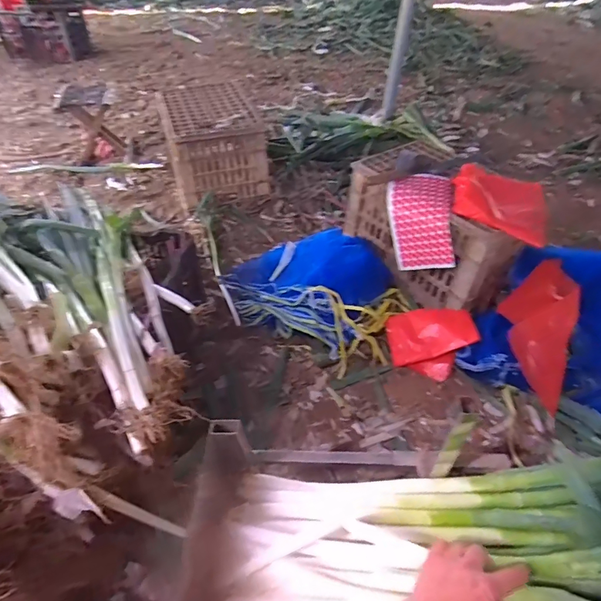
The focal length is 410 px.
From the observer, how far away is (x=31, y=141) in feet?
6.332

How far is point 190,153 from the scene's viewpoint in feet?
4.465

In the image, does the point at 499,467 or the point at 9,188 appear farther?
the point at 9,188

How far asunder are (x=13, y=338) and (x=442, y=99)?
2.387 meters

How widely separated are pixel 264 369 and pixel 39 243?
595mm

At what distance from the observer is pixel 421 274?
1174 millimetres

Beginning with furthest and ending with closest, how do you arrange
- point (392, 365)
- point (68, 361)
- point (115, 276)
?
point (392, 365), point (115, 276), point (68, 361)

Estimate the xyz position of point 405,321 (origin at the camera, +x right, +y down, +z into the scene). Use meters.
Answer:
(0.277, 0.056, 1.066)

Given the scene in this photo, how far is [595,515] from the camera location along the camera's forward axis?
1.783 feet

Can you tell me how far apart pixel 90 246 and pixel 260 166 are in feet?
2.524

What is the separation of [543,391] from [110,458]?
0.928 metres

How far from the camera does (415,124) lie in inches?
77.86

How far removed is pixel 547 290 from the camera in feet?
3.422

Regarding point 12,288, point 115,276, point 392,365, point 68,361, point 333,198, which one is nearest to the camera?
point 68,361

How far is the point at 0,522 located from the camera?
538mm

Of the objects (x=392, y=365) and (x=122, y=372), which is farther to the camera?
(x=392, y=365)

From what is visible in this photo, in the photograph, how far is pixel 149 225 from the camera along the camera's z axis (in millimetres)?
1496

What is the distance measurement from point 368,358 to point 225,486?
0.543 meters

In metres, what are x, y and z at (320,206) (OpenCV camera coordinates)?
(0.076, -0.363, 1.565)

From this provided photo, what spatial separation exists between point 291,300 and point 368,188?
1.354ft

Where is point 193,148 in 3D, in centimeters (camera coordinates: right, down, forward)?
(-35.8, -50.9, 135.7)

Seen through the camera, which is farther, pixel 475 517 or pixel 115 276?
pixel 115 276

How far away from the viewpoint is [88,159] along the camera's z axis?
5.977 feet
